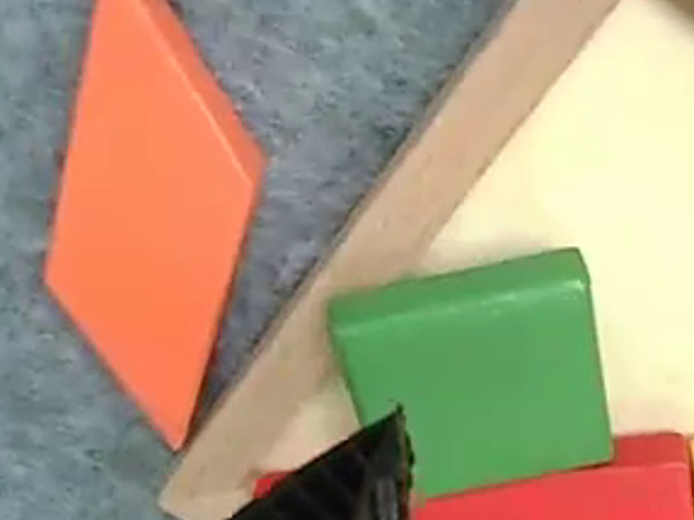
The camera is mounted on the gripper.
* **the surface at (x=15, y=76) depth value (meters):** 0.16
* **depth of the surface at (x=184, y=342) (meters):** 0.16
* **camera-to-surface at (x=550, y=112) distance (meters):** 0.14
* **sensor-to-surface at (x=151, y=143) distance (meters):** 0.15
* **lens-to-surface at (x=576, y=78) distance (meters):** 0.14
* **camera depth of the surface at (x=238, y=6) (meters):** 0.15
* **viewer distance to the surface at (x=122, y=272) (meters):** 0.16
